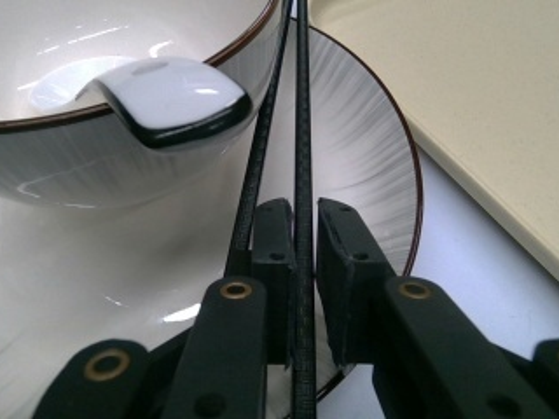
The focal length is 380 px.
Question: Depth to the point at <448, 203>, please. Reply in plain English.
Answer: From where the picture was taken, the point at <448, 203> is about 15.1 cm away.

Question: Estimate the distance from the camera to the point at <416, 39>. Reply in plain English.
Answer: The range from the camera to the point at <416, 39> is 20.2 cm.

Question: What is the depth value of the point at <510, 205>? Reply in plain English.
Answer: The distance between the lens and the point at <510, 205> is 14.8 cm.

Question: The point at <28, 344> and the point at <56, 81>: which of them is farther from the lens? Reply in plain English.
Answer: In terms of distance to the camera, between the point at <28, 344> and the point at <56, 81> the larger belongs to the point at <56, 81>.

